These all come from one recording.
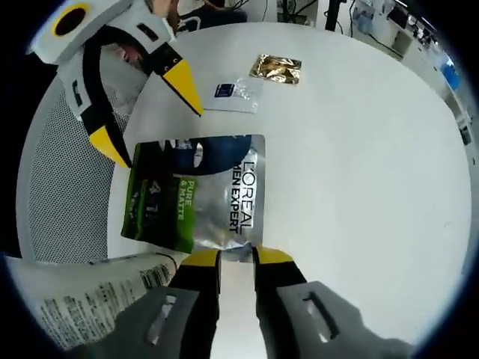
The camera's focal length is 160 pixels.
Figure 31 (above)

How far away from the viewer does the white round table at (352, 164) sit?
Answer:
13.0 cm
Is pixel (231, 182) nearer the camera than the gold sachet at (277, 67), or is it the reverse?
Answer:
Pixel (231, 182)
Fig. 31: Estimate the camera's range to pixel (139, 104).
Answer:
19.4 cm
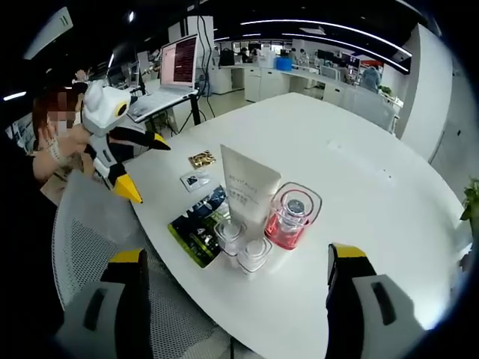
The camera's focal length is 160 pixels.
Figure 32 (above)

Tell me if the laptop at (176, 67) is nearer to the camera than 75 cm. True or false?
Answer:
True
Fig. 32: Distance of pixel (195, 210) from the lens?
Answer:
30.4 cm
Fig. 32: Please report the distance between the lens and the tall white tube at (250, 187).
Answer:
13.3 cm
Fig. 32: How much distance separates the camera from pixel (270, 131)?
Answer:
52.5 cm
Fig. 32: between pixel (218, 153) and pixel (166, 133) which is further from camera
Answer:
Pixel (166, 133)
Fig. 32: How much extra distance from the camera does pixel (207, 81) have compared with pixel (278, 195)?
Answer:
294.5 cm
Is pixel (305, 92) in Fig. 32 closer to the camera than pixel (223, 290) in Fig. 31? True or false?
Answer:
False
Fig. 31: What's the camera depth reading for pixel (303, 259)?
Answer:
11.9 cm
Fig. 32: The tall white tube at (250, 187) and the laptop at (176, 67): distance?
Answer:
66.5 cm
